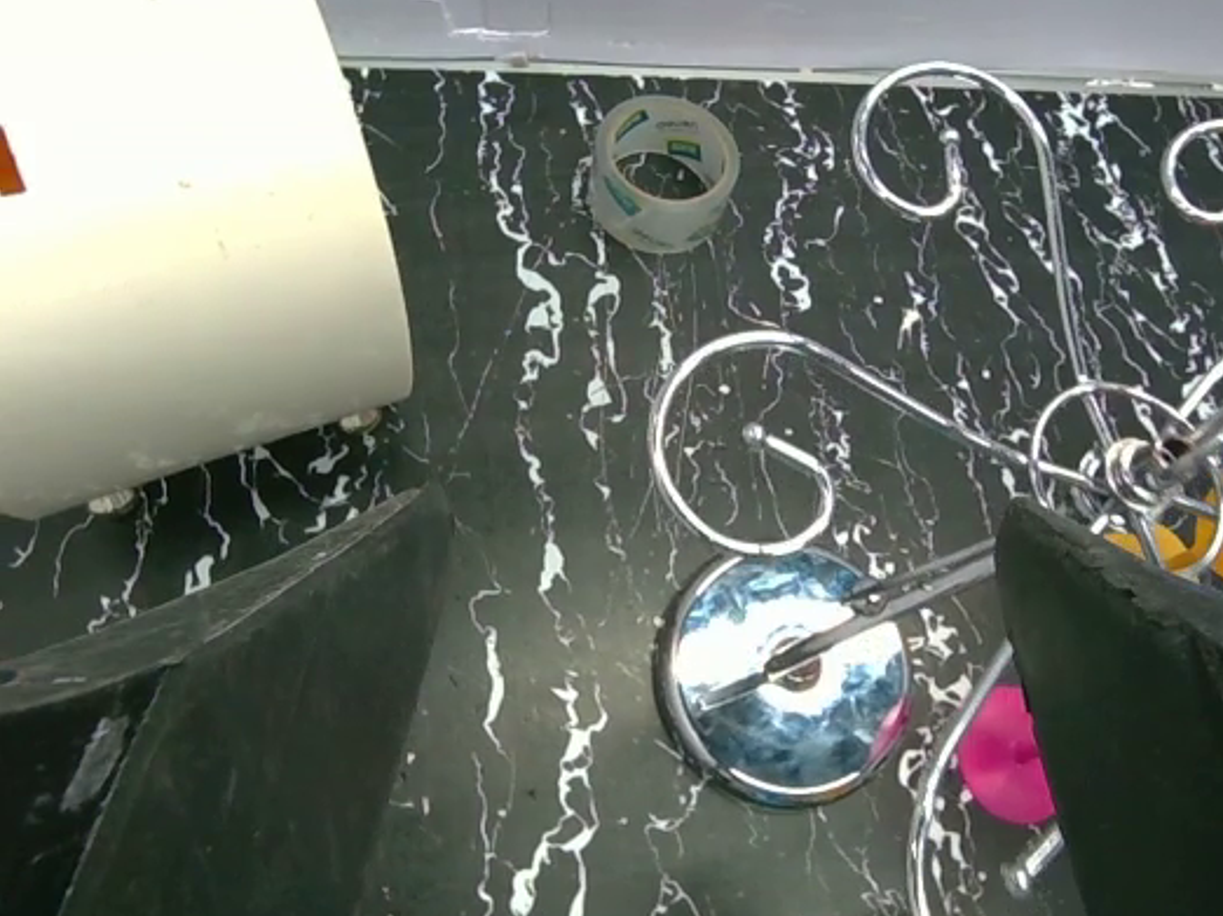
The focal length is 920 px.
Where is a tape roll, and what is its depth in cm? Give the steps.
Pixel: (650, 125)
Endpoints: (665, 97), (665, 251)
Apparent span = 251 - 97 = 154 px
Real span: about 10.4 cm
Depth = focal length * real span / apparent span = 920 * 10.4 / 154 = 62.1 cm
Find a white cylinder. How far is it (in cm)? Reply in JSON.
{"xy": [202, 301], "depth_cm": 32.4}
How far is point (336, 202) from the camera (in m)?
0.330
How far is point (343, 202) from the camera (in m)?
0.331
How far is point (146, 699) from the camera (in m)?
0.073
